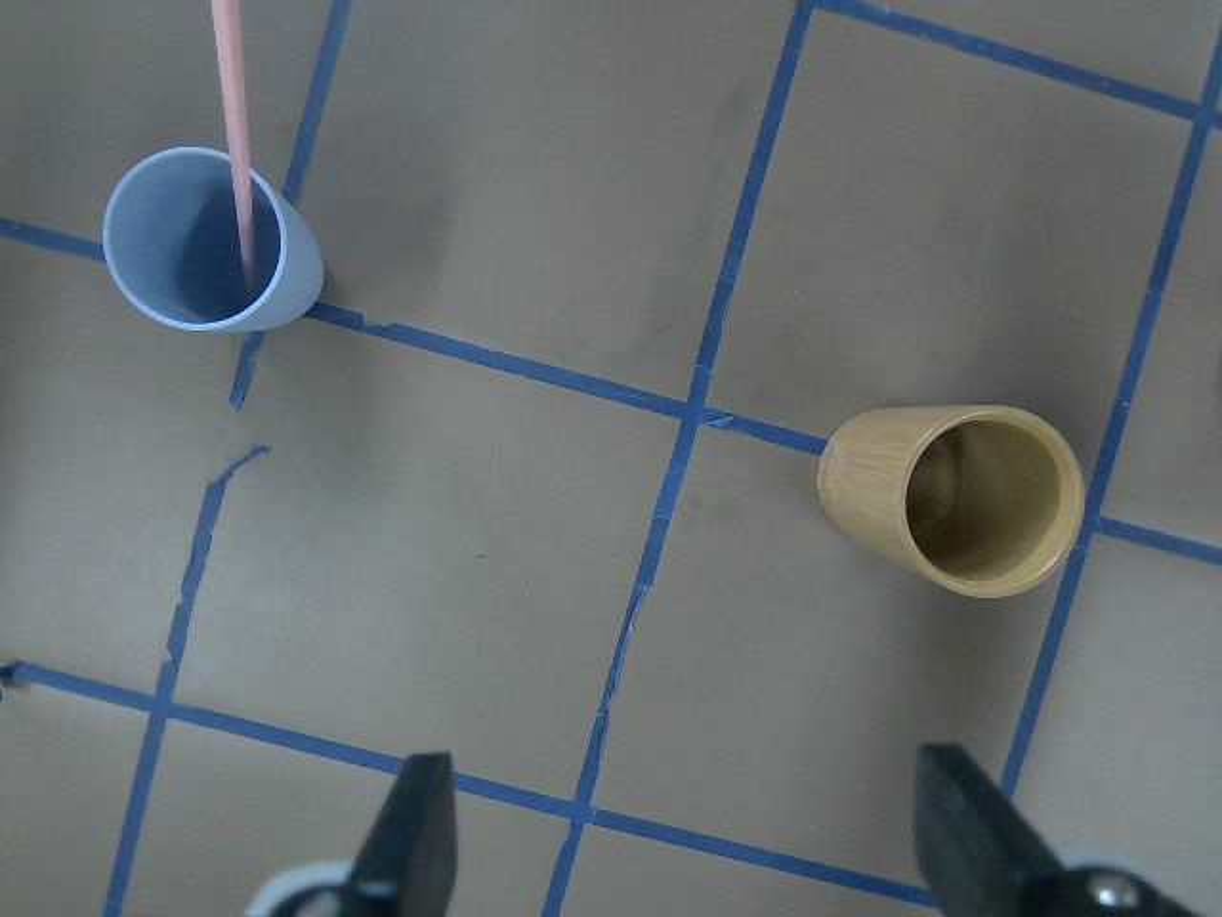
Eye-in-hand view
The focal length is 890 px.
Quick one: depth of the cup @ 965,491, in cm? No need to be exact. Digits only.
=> 48
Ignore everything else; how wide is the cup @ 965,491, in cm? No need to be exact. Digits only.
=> 8
